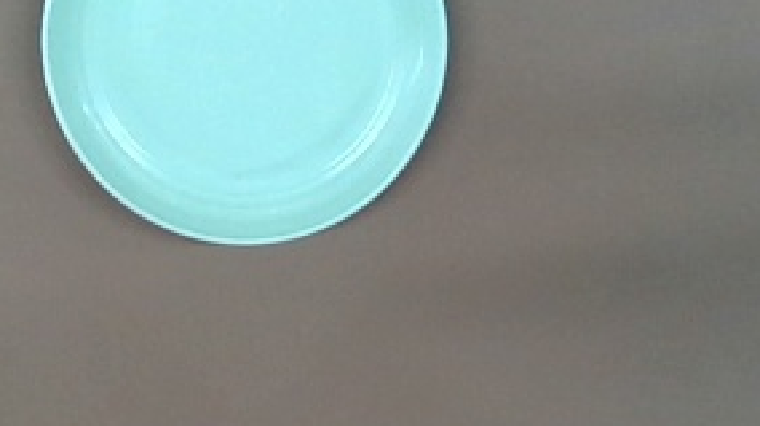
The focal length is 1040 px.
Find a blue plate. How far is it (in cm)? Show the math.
Position in the image: (244, 9)
Endpoints: (44, 41), (445, 41)
Size in the image = 445 - 44 = 401 px
Real size ≈ 19.8 cm
Depth = focal length · real size / size in the image = 1040 · 19.8 / 401 = 51.4 cm
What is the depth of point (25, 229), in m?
0.563
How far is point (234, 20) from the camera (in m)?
0.526
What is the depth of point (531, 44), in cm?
53.3
